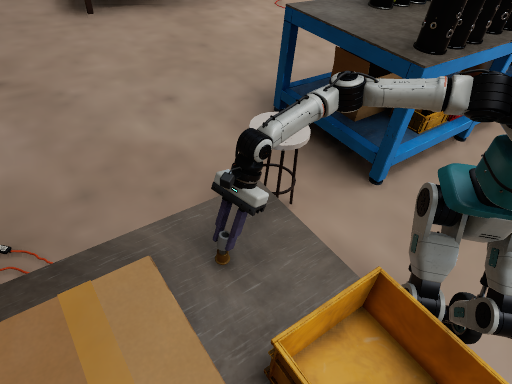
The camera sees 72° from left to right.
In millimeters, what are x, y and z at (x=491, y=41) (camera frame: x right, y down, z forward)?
(1406, -899, 2121)

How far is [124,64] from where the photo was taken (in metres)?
3.300

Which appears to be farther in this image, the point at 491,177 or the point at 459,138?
the point at 459,138

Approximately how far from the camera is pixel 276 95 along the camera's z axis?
110.11 inches

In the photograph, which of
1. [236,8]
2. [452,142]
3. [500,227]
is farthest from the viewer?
[236,8]

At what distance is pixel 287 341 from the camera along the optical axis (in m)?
0.663

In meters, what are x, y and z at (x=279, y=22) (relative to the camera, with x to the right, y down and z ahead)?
(0.302, -2.180, 4.567)

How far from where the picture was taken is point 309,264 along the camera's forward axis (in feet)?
3.092

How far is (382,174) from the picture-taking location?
7.288 ft

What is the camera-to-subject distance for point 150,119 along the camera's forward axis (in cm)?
264.6

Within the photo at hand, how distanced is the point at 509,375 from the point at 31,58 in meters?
4.070

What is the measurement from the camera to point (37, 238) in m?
1.767

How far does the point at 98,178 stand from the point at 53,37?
2408 millimetres

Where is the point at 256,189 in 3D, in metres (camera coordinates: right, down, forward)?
(0.001, -0.006, 0.799)

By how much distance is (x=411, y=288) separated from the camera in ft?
3.876

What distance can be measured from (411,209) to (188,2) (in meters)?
4.296

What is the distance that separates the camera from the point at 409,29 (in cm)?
216.7

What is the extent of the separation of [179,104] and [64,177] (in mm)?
1091

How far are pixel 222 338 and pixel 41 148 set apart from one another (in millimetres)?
2092

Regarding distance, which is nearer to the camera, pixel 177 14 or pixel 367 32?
pixel 367 32

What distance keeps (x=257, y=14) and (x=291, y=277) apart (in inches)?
182.15

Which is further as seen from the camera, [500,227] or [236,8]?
[236,8]

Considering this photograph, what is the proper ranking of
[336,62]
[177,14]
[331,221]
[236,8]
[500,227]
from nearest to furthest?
1. [500,227]
2. [331,221]
3. [336,62]
4. [177,14]
5. [236,8]
